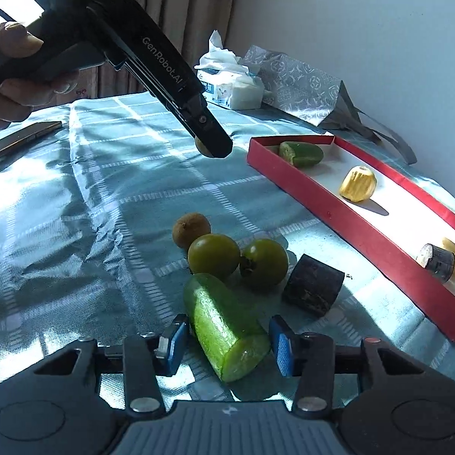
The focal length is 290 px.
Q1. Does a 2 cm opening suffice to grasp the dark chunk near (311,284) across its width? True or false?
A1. false

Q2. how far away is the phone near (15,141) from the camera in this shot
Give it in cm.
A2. 30.9 cm

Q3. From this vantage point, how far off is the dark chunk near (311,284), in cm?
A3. 17.6 cm

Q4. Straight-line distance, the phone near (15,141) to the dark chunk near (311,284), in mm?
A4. 435 mm

